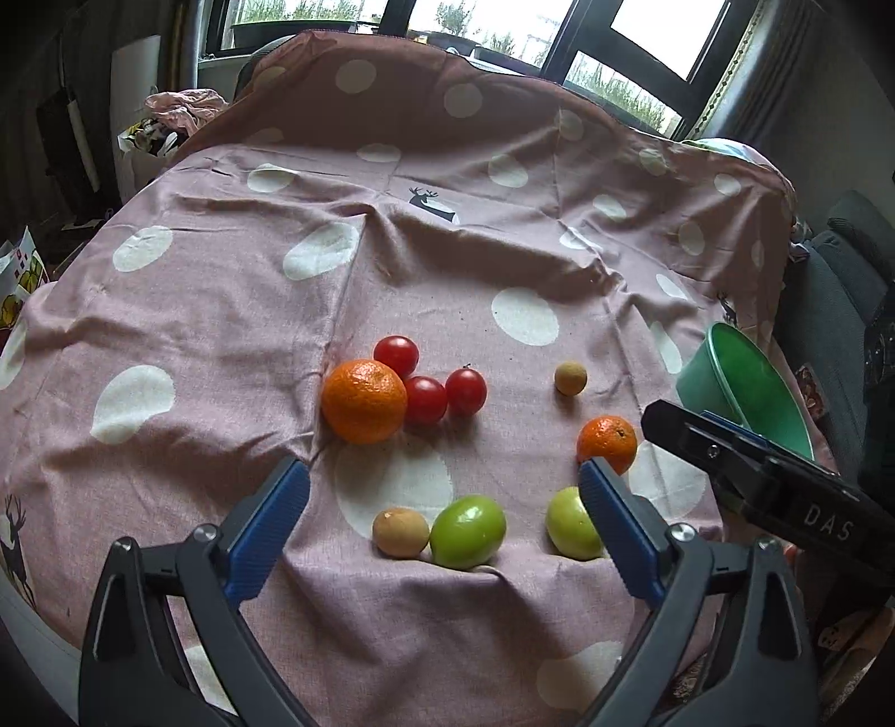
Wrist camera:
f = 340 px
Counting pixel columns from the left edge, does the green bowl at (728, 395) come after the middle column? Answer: yes
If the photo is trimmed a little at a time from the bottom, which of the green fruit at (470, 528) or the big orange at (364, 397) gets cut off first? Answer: the green fruit
